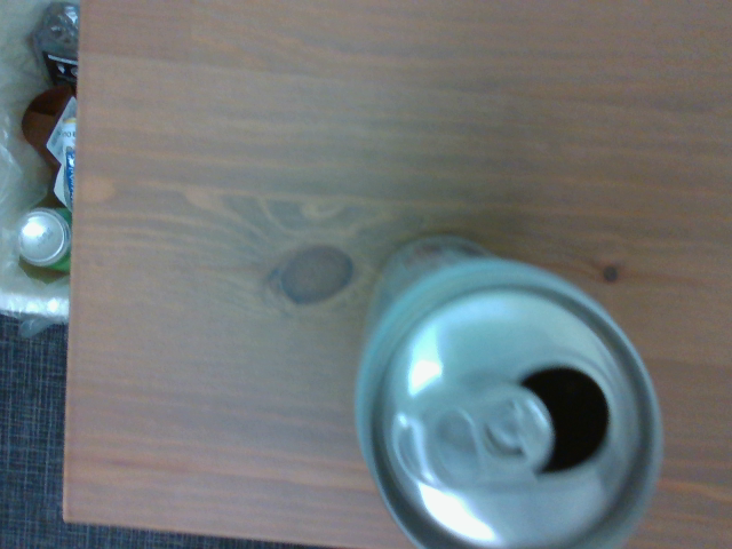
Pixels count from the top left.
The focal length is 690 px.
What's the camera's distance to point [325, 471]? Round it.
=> Approximately 27 centimeters.
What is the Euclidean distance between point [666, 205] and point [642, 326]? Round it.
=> Approximately 5 centimeters.
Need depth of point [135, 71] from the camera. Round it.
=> Approximately 26 centimeters.
